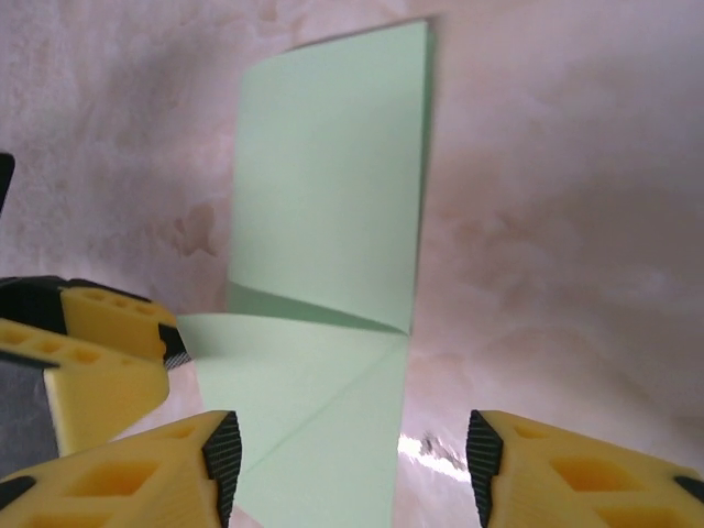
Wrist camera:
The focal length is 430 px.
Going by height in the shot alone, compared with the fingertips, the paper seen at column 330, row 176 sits higher.
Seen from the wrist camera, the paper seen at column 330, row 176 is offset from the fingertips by 0.3 inches to the left.
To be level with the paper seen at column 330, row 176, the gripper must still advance 3.7 inches.
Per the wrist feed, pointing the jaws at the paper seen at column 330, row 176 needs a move up.
